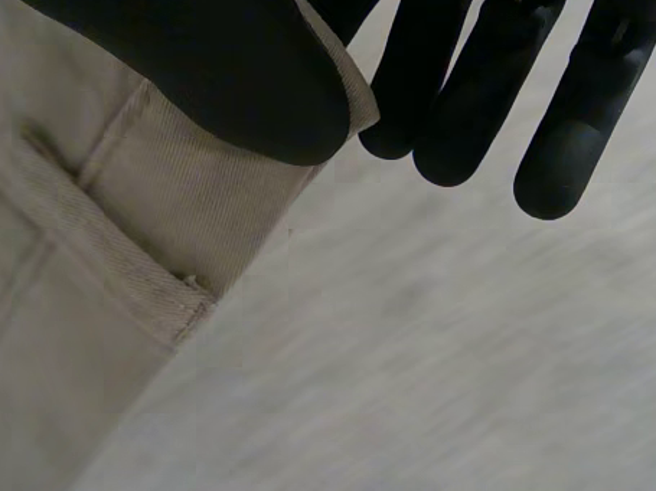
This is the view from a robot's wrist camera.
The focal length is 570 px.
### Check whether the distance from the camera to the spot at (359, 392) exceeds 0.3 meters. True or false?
True

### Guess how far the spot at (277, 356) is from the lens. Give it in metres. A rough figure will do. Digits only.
0.53

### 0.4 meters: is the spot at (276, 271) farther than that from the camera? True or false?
True

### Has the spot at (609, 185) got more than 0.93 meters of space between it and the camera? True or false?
False

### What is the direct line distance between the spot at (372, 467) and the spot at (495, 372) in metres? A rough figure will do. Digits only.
0.14

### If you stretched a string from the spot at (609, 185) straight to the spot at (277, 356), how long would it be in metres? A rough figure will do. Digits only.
0.36

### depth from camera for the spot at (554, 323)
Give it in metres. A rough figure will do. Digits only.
0.52

